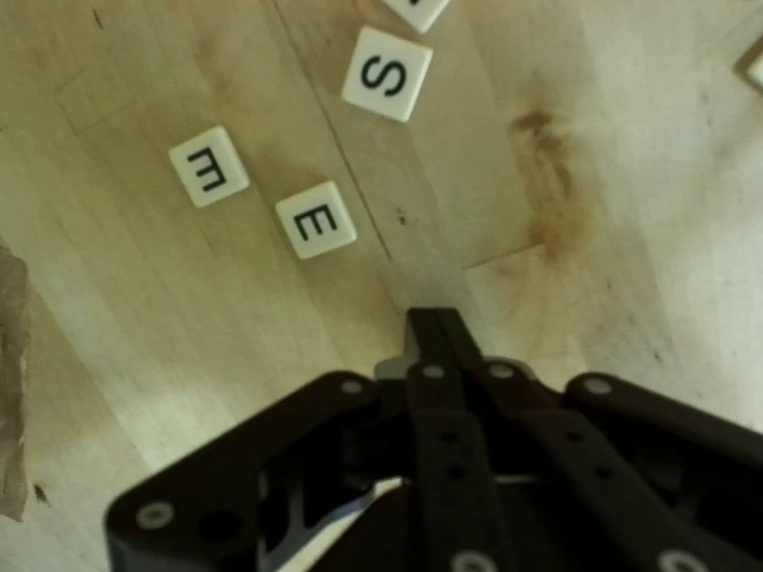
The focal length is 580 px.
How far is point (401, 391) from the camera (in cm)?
12.8
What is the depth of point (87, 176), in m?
0.183
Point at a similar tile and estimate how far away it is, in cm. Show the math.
Location: (209, 168)
Endpoints: (194, 136), (224, 197)
Size in the image = sqrt((224 - 194)^2 + (197 - 136)^2) = 68 px
Actual size: about 1.9 cm
Depth = focal length * actual size / size in the image = 580 * 1.9 / 68 = 16.2 cm
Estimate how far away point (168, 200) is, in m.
0.180
